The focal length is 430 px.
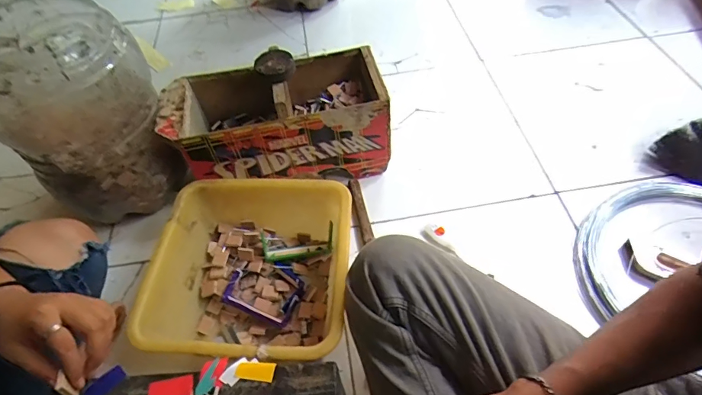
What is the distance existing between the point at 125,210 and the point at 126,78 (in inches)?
8.83

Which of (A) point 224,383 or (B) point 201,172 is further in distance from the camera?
(B) point 201,172

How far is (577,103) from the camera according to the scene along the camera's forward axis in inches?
39.56

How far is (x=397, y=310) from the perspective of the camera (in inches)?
19.00

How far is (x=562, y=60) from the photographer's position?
3.356ft

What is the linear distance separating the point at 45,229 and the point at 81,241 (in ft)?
0.14

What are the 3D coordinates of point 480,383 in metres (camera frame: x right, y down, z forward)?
(0.136, 0.195, 0.451)

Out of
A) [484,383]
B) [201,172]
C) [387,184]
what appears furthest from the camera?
[387,184]

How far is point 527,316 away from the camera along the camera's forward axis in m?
0.48

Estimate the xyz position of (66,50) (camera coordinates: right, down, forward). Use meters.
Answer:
(-0.368, -0.190, 0.557)

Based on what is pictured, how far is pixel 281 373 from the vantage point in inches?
16.26

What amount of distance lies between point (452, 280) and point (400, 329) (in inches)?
3.16

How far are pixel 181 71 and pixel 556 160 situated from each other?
995 mm

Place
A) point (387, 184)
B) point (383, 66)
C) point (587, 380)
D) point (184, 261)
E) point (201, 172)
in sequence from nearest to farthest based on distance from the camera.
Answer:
point (587, 380)
point (184, 261)
point (201, 172)
point (387, 184)
point (383, 66)

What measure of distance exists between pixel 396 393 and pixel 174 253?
0.36 meters

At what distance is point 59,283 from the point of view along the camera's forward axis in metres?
0.52

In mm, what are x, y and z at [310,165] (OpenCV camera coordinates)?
(-72, -56, 756)

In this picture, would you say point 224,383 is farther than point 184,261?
No

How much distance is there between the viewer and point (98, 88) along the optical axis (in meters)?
0.57

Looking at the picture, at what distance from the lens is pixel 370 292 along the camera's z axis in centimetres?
49.6

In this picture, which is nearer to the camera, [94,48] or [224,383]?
[224,383]

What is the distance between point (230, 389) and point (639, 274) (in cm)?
60.2

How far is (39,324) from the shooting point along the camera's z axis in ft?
1.25
